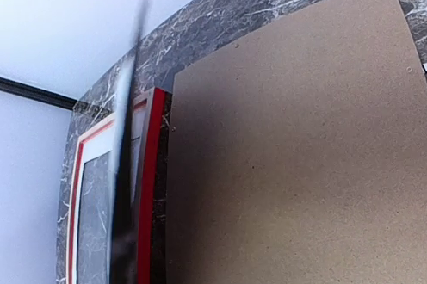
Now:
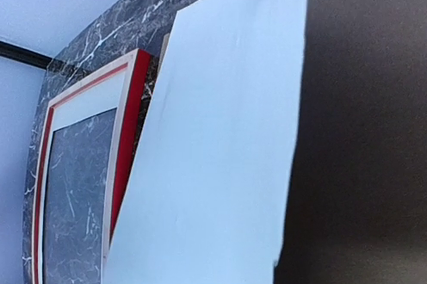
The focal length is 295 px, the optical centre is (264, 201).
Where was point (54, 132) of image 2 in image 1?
[85, 163]
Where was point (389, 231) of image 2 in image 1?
[349, 201]
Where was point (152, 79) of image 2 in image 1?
[168, 111]
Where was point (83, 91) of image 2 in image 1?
[110, 126]
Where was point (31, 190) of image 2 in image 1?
[64, 218]
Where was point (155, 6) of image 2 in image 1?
[165, 50]
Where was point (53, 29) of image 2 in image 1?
[77, 74]
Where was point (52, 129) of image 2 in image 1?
[83, 161]
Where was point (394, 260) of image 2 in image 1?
[355, 223]
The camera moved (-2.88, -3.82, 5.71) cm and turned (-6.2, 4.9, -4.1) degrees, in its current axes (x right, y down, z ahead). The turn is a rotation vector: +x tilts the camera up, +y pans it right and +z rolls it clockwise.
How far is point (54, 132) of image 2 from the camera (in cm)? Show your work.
Same point in image 1: (85, 163)
Lens distortion: too large to triangulate
Estimated depth ~ 46.2 cm
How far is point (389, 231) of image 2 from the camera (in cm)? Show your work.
Same point in image 1: (349, 201)
Lens distortion: too large to triangulate
Estimated depth ~ 16.7 cm
